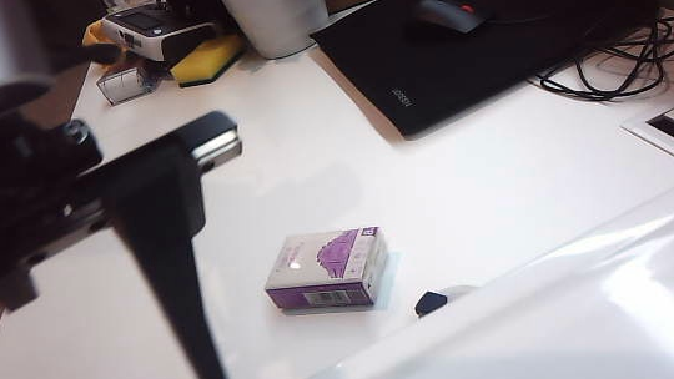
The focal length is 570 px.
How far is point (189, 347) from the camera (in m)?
0.17
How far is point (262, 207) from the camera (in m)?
0.53
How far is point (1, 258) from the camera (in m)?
0.17
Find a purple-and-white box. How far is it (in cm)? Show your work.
Position in the image: (332, 267)
Edges: (271, 271), (383, 265)
Apparent size = √((383 − 271)² + (271 − 265)²) = 112 px
Physical size ≈ 8.0 cm
Distance from the camera = focal length × physical size / apparent size = 570 × 8.0 / 112 = 40.7 cm
